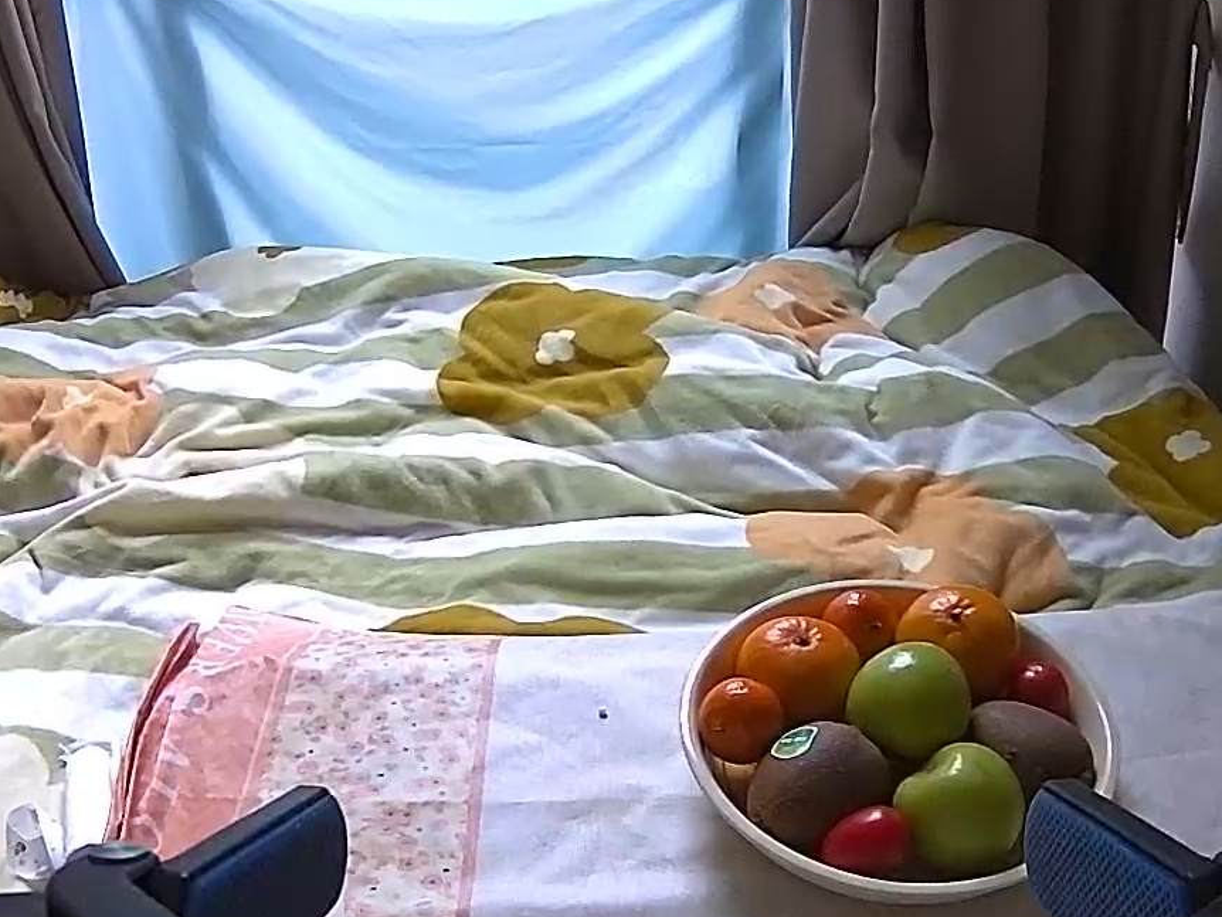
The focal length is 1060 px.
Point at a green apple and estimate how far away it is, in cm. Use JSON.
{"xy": [909, 693], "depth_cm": 44.9}
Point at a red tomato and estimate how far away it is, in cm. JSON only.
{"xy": [869, 841], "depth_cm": 40.2}
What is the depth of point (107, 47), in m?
1.387
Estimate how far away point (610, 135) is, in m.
1.578
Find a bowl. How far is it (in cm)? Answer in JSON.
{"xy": [719, 655], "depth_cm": 50.0}
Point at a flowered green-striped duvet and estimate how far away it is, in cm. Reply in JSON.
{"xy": [3, 488], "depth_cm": 97.9}
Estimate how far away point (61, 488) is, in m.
0.990
